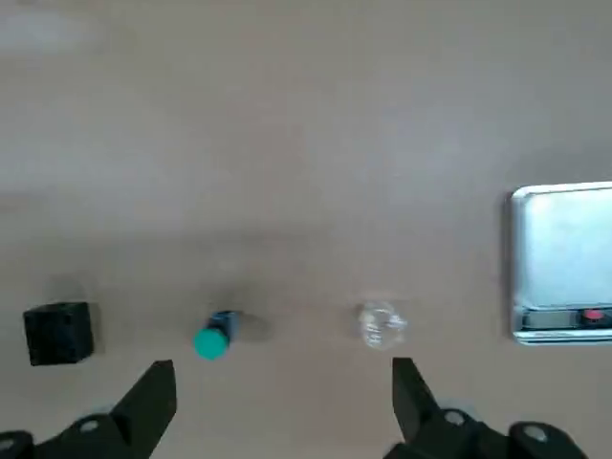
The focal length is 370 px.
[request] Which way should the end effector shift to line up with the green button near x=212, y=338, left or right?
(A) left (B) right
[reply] A
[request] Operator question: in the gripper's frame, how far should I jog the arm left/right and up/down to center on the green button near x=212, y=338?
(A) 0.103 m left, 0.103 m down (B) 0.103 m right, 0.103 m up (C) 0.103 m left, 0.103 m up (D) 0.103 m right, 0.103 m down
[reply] A
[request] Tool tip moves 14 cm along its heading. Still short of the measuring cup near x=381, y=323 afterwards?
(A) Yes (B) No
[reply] A
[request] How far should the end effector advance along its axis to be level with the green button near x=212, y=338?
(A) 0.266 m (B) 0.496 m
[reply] A
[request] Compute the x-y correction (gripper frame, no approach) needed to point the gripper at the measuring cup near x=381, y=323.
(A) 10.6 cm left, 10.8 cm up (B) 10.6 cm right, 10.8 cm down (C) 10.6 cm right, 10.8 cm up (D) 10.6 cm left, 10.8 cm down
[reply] B
